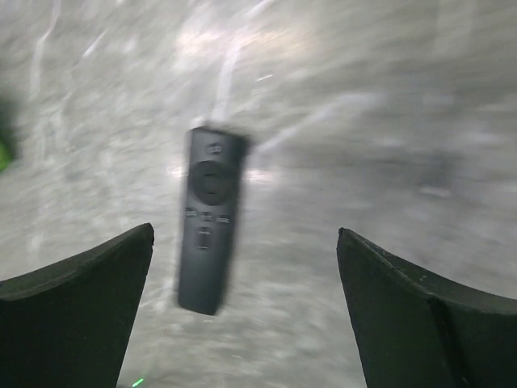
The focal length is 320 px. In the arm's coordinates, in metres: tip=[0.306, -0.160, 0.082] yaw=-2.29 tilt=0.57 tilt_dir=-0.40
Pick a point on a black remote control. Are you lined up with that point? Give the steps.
Black remote control: pixel (218, 151)
Spot straight below the gripper: (272, 184)
Error right in the image ≈ -0.035 m
Error up in the image ≈ 0.024 m
Image right, in the arm's axes = (cos(yaw), sin(yaw)) = (cos(-2.29), sin(-2.29)) = (-0.659, -0.752)
Image up, in the arm's axes = (-sin(yaw), cos(yaw)) = (0.752, -0.659)
Move = error right * image right + error up * image up = -0.035 * (-0.659, -0.752) + 0.024 * (0.752, -0.659) = (0.041, 0.011) m
Target = tip + move = (0.306, -0.160) + (0.041, 0.011) = (0.347, -0.149) m
Distance to move = sqrt(0.041^2 + 0.011^2) = 0.042 m
Lined up (within 0.02 m)? 0.042 >= 0.02, so no
